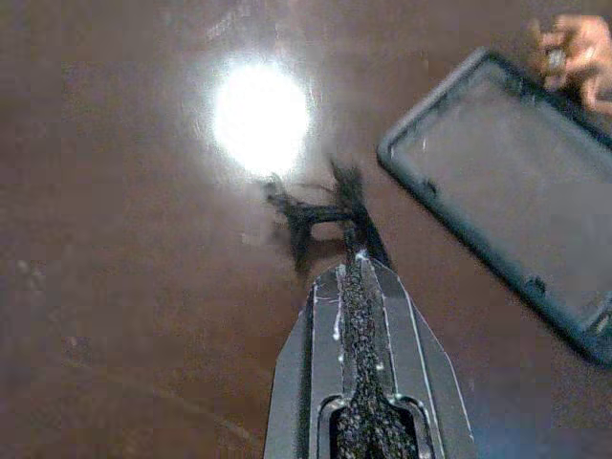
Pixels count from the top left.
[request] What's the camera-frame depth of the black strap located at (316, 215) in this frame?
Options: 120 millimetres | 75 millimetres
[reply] 120 millimetres
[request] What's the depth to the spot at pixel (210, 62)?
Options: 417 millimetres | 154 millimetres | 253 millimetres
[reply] 154 millimetres
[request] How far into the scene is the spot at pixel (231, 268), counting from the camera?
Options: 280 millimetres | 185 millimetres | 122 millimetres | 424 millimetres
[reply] 122 millimetres
